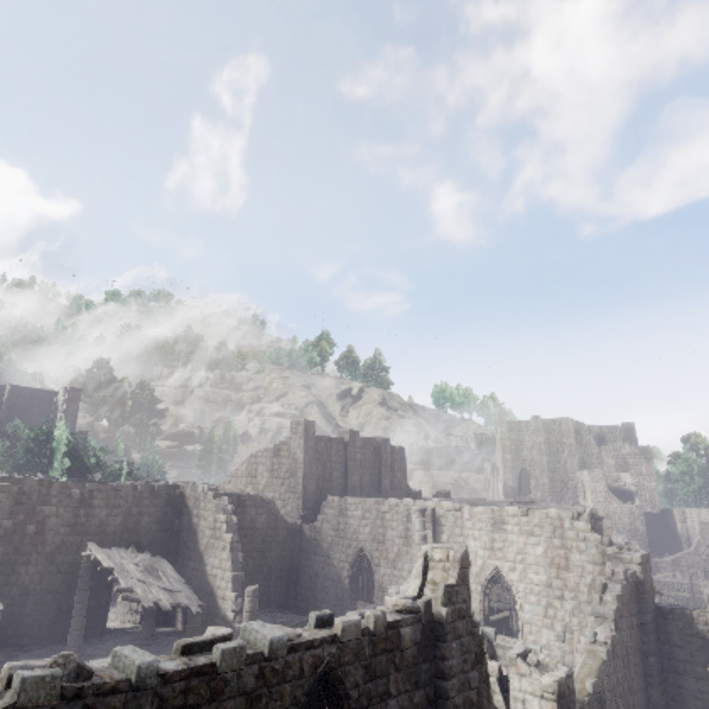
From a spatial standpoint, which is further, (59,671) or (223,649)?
(223,649)

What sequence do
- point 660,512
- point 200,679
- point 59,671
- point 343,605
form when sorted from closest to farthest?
point 59,671 → point 200,679 → point 343,605 → point 660,512

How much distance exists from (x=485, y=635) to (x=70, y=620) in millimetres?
18739

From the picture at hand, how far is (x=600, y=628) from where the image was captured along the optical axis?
22.6 metres

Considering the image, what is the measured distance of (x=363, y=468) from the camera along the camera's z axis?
145ft

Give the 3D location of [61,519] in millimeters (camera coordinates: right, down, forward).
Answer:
(-14193, 7904, 25164)

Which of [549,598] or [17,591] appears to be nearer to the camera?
[17,591]

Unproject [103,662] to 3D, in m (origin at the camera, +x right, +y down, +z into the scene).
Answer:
(-9.87, 11.89, 21.10)

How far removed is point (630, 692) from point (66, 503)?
24559mm

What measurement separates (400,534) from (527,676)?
15.1 meters

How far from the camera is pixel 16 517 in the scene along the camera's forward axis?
23.5 metres

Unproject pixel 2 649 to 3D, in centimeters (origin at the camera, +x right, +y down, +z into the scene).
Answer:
(-1509, 1251, 2251)

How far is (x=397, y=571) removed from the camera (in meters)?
32.1

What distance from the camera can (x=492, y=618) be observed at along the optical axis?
36.7 meters

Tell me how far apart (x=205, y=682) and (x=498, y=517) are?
22888 millimetres

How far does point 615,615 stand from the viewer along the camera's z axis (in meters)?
22.7

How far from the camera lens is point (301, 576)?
36206 mm

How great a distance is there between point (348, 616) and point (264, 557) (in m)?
25.3

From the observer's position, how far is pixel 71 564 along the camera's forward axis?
25.4 metres

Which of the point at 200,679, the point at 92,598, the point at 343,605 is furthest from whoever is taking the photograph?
the point at 343,605

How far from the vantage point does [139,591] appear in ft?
71.5

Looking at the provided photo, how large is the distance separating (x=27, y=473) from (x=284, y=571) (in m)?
19.0
